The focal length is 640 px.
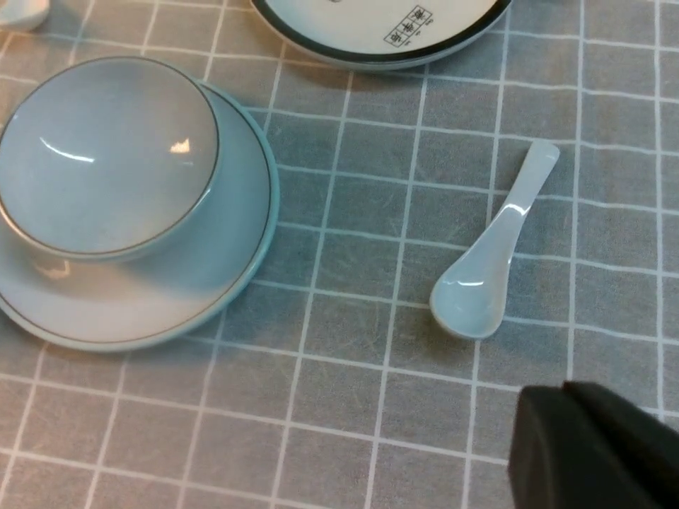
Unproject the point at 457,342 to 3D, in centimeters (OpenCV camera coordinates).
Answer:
(6.6, 4.9, 36.0)

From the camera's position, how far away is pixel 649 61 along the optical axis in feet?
1.38

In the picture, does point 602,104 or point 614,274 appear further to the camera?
point 602,104

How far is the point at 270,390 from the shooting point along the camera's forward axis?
0.35 meters

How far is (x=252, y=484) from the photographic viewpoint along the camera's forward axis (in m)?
0.34

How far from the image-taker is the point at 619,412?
0.10m

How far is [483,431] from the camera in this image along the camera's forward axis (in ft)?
1.12

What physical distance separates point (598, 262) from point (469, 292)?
0.277ft

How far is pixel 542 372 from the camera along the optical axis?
0.35 metres

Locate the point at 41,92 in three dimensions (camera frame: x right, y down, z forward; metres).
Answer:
(-0.174, -0.095, 0.374)

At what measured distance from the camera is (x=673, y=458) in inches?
3.44

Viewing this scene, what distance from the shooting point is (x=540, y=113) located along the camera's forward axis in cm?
41.1

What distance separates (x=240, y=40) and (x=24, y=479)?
0.30 meters

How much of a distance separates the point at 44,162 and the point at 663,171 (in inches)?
14.26

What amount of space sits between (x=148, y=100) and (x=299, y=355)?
0.17 meters

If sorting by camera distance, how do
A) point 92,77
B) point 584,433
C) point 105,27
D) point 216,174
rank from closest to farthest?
1. point 584,433
2. point 216,174
3. point 92,77
4. point 105,27

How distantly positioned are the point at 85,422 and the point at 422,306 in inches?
7.84

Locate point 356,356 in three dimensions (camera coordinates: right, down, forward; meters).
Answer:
(0.010, 0.058, 0.359)

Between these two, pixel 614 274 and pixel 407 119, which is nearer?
pixel 614 274

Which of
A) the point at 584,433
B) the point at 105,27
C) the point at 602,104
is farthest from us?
the point at 105,27

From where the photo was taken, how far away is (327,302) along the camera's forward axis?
37.1 cm

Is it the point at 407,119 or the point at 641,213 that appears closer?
the point at 641,213

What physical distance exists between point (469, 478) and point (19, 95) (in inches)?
14.71
